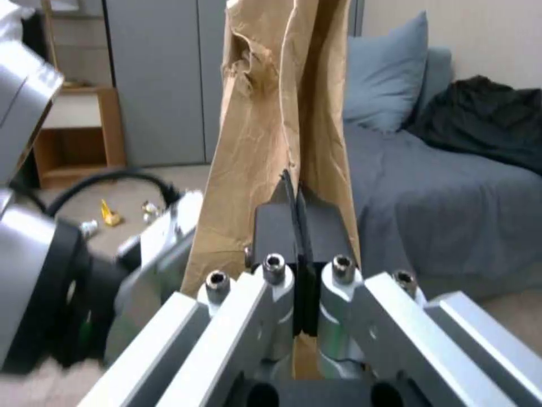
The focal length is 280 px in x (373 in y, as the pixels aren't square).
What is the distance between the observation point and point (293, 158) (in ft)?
0.441

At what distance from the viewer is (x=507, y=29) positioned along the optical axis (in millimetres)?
1009

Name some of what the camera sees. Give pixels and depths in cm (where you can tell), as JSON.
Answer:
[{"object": "wooden shelf", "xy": [79, 135]}, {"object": "paper bag", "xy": [271, 113], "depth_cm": 15.7}]

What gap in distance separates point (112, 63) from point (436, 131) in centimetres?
185.8

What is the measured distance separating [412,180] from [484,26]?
0.841 meters

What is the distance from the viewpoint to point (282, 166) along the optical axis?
0.490 feet

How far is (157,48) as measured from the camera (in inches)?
70.42

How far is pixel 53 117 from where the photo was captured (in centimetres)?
152.3

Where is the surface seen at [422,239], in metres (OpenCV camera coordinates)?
(0.331, 0.057, 0.608)

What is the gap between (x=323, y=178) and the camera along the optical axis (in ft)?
0.499

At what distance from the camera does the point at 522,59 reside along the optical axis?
3.162ft

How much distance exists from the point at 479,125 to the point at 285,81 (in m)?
1.040

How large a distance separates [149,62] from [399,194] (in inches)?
69.03

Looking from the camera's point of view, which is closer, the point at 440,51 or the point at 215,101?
the point at 440,51

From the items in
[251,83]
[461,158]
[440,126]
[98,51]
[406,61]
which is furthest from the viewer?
[98,51]

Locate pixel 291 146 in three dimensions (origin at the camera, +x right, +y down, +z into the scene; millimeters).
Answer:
(9, -21, 135)

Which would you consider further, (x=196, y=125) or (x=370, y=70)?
(x=196, y=125)

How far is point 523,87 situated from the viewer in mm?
963
